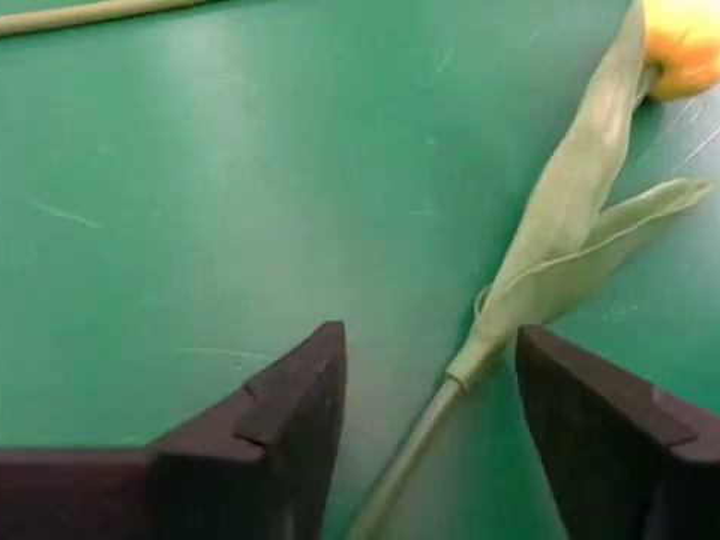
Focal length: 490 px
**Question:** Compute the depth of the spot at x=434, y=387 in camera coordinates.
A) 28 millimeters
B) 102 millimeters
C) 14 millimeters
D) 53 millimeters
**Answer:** B

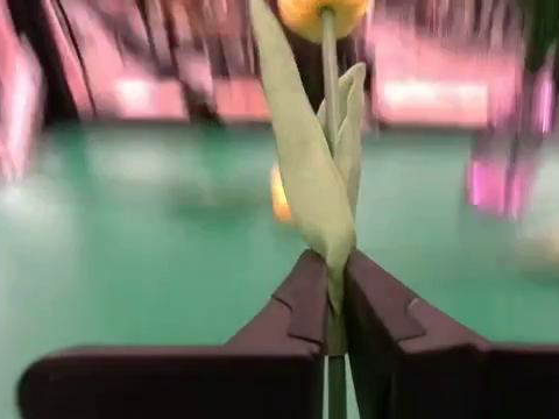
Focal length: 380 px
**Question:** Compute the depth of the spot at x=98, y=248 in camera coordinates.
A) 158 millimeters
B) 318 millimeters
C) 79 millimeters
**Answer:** B

